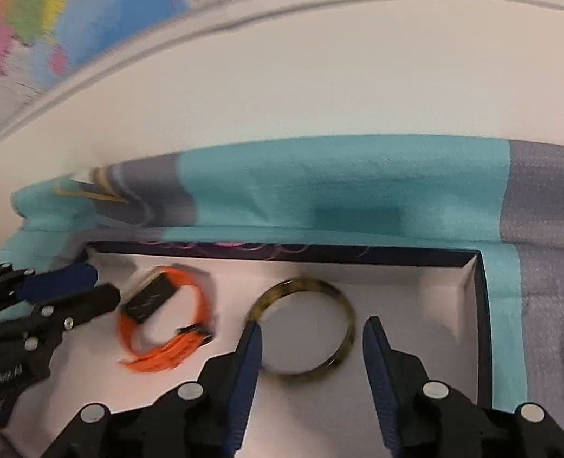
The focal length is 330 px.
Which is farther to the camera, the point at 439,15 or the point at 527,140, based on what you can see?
the point at 527,140

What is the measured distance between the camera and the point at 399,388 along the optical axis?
7.7 cm

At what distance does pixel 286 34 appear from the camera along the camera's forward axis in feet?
0.609

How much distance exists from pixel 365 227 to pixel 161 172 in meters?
0.185

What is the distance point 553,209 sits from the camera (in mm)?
173

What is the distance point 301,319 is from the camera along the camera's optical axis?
18.0 cm

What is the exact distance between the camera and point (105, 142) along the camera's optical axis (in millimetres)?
308

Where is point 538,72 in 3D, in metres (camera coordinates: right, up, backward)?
(0.151, 0.099, -0.139)

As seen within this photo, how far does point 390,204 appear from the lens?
8.78 inches

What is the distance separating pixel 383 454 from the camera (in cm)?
11.8

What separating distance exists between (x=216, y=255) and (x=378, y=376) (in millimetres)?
139

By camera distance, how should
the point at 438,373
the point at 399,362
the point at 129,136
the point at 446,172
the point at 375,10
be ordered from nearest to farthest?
the point at 399,362
the point at 438,373
the point at 375,10
the point at 446,172
the point at 129,136

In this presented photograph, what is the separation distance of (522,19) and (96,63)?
1.065ft

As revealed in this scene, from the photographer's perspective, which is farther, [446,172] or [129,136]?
[129,136]

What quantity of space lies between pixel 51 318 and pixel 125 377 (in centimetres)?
7.6

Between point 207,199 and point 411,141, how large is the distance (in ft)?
0.572

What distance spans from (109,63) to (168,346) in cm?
23.7

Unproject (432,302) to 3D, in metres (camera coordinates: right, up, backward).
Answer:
(0.080, -0.039, -0.161)

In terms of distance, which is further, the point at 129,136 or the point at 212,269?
the point at 129,136

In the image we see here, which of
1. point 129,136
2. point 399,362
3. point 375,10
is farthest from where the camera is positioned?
point 129,136

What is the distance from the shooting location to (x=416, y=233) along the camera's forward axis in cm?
22.9

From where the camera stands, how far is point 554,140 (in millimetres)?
161

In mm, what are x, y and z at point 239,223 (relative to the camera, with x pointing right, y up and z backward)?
(-36, 5, -283)
